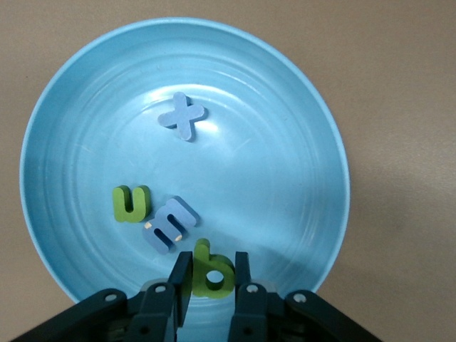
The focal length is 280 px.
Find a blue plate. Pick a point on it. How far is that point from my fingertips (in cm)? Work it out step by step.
Where the fingertips would meet: pixel (212, 278), depth ≈ 16.4 cm
Blue plate: pixel (261, 172), depth ≈ 17.7 cm
Ahead = object depth - fingertip depth = 17.7 - 16.4 = 1.3 cm
Right of the fingertips ≈ 3.0 cm
Down from the fingertips ≈ -6.3 cm
Total distance = √(ahead² + right² + down²) = √(1.3² + 3.0² + (-6.3)²) = 7.1 cm
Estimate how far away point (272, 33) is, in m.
0.169
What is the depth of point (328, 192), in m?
0.160
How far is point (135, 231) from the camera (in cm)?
19.2
